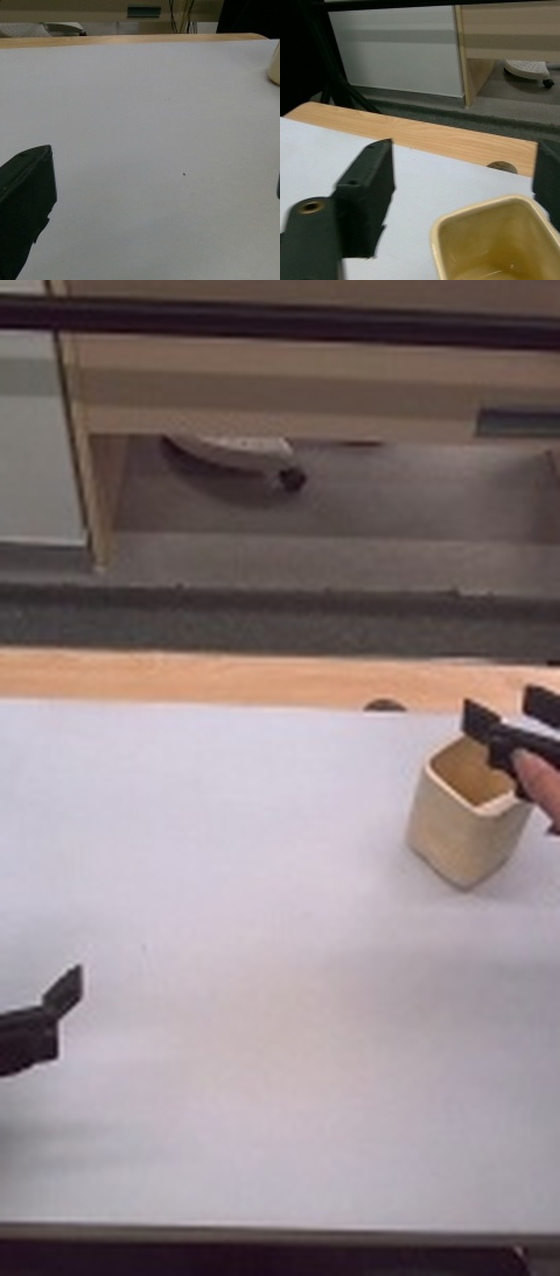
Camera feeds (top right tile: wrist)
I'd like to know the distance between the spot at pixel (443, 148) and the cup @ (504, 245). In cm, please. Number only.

23.3

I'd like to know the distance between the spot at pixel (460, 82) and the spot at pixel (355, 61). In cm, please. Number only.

77.8

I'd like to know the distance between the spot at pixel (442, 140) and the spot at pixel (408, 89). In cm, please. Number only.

133.7

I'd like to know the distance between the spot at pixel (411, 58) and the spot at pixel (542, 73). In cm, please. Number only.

84.8

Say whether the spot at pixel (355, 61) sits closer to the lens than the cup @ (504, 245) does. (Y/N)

N

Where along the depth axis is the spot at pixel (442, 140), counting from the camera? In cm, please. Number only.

45.8

